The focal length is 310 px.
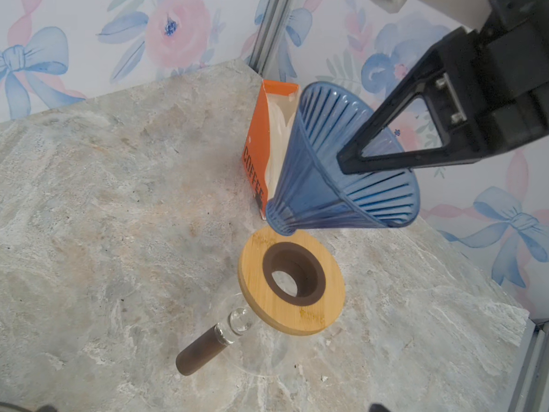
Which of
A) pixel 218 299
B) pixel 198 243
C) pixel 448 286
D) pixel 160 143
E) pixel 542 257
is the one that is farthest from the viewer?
pixel 542 257

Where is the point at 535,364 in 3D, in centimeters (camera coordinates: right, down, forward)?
(37.2, 22.0, 52.1)

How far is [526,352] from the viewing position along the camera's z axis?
1.740 ft

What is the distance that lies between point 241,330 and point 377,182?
149mm

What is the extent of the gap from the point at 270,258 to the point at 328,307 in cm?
6.2

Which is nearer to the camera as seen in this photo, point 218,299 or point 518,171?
point 218,299

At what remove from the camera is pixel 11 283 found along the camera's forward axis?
0.280m

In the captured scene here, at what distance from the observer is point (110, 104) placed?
1.625ft

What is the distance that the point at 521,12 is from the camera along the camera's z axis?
17.5 cm

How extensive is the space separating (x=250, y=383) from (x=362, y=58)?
57.9cm

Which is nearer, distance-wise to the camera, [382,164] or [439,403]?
[382,164]

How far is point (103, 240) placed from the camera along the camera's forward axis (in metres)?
0.351

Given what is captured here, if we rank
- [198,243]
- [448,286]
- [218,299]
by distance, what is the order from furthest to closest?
[448,286] > [198,243] > [218,299]

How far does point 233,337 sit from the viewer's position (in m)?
0.256

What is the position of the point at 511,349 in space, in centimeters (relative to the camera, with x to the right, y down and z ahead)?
(33.9, 20.1, 51.9)

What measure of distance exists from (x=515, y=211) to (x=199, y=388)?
573 millimetres

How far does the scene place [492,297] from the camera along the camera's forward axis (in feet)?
1.878

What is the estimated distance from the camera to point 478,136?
20.4 cm

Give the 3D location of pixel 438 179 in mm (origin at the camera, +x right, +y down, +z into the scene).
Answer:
(289, -40, 652)

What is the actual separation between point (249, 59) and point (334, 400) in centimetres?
68.1

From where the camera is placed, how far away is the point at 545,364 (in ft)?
1.746

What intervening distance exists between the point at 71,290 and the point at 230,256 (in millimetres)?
198
